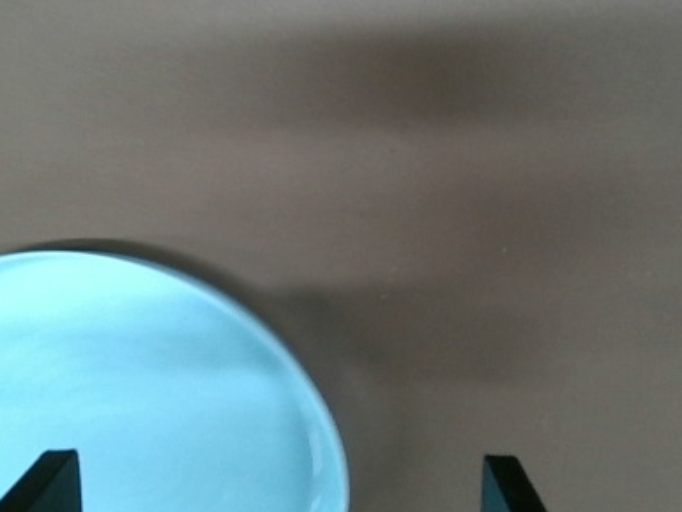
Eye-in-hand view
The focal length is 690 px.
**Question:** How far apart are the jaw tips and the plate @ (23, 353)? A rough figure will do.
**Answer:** Close to 14 cm.

